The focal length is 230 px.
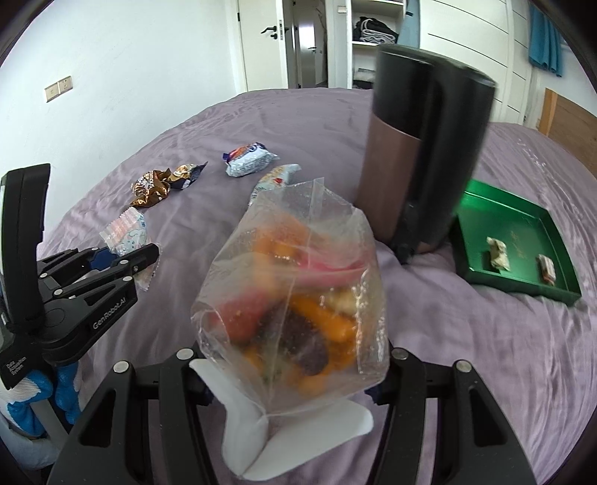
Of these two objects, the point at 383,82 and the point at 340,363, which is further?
the point at 383,82

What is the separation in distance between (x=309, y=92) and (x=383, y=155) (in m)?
0.852

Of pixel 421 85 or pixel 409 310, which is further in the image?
pixel 409 310

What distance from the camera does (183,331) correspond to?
0.593 feet

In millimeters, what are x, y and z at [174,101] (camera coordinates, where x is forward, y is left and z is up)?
(1142, 775, 984)

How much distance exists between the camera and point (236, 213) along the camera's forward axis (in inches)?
11.50

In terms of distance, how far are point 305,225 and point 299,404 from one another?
67 mm

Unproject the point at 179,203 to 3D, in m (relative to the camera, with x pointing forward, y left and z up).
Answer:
(0.320, 0.173, 0.072)

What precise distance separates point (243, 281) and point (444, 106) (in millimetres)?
151

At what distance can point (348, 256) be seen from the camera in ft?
0.264

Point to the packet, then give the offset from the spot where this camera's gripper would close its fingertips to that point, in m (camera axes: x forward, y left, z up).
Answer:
(129, 233), offset (0.041, 0.148, 0.051)

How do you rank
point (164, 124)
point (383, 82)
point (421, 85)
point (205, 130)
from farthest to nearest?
point (164, 124) → point (205, 130) → point (383, 82) → point (421, 85)

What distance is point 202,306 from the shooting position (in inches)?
3.02

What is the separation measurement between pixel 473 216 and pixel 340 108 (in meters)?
0.526

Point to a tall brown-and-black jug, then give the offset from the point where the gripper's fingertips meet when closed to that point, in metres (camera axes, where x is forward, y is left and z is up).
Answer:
[414, 149], offset (0.038, -0.106, 0.124)

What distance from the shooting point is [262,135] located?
472mm

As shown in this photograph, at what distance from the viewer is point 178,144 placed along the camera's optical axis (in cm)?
50.1

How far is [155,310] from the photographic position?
19.5 cm

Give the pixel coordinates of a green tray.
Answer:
(522, 284)

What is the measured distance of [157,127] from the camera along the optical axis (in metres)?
1.086
